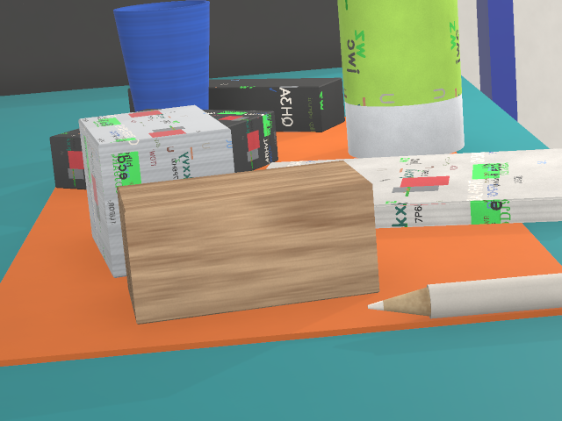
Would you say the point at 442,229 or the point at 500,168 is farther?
the point at 500,168

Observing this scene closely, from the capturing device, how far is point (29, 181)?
1016 millimetres

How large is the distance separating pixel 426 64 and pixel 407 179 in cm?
14.4

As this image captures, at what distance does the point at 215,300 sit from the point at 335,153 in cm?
38.4

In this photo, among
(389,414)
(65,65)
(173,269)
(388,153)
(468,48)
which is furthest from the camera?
(468,48)

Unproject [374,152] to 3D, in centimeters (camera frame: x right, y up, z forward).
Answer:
(6.9, 4.3, 97.0)

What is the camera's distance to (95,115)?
131.3 centimetres

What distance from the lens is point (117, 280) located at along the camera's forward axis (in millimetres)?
715

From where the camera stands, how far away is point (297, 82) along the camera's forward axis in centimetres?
112.8

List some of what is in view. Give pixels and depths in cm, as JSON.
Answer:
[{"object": "cup", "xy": [166, 53], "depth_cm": 106.3}]

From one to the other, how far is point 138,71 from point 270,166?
214 millimetres

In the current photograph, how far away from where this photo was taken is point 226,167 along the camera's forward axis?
2.367 feet

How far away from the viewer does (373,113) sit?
962 millimetres

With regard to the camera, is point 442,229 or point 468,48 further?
point 468,48

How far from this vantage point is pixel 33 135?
4.014ft

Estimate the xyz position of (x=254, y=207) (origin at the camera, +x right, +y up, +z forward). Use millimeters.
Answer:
(-13, 1, 633)

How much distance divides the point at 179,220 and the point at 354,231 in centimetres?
8.6

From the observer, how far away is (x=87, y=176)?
2.586ft
